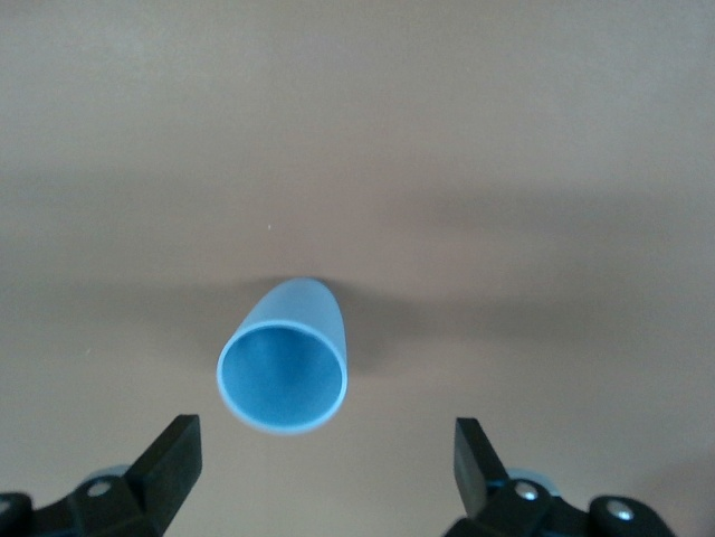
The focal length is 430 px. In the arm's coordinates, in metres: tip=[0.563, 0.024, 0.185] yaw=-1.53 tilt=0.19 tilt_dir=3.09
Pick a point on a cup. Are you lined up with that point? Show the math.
Cup: at (282, 371)
Spot straight below the gripper: (348, 272)
Offset right in the image ≈ -0.050 m
Offset up in the image ≈ -0.063 m
Image right, in the arm's axes = (cos(yaw), sin(yaw)) = (cos(-1.53), sin(-1.53)) = (0.041, -0.999)
Image up, in the arm's axes = (-sin(yaw), cos(yaw)) = (0.999, 0.041)
Move = offset right · image right + offset up · image up = -0.050 · (0.041, -0.999) + (-0.063) · (0.999, 0.041) = (-0.065, 0.047) m
Target = tip + move = (0.563, 0.024) + (-0.065, 0.047) = (0.498, 0.071) m
Distance to move = √((-0.065)² + 0.047²) = 0.080 m
Lined up (within 0.02 m)? 0.080 ≥ 0.02, so no
